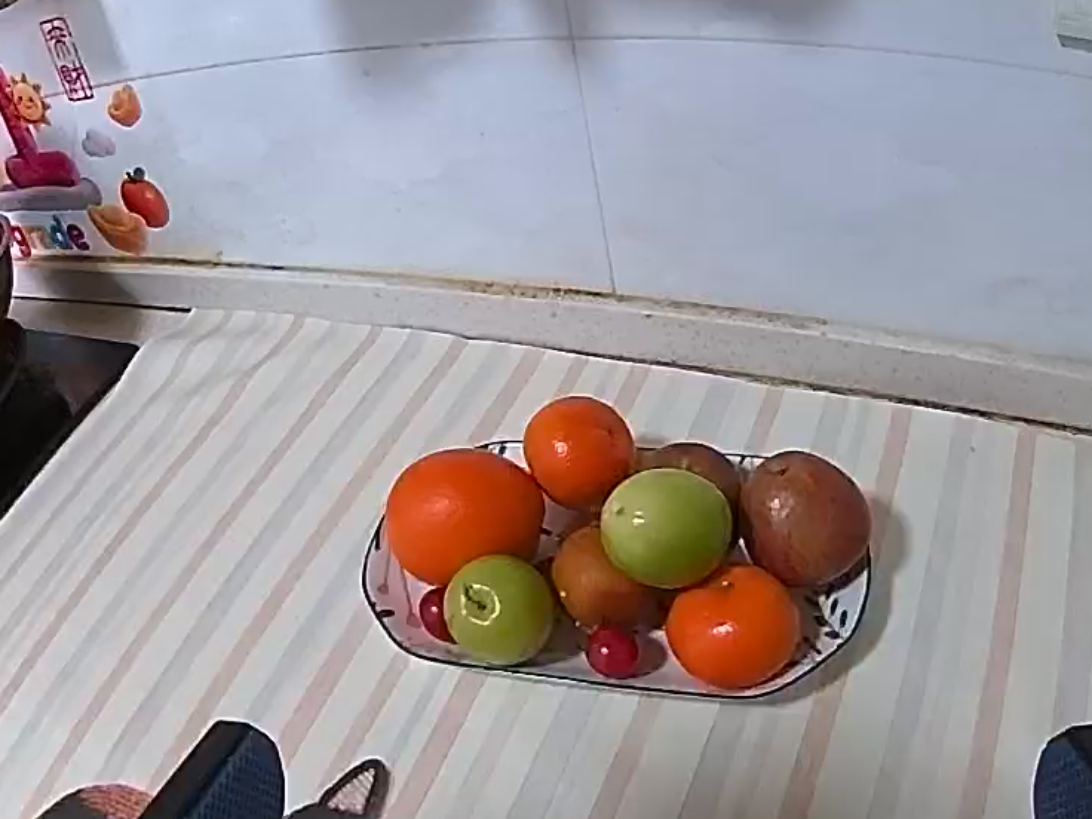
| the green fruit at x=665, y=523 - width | 59 millimeters |
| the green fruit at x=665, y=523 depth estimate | 407 millimeters |
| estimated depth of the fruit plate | 457 millimeters |
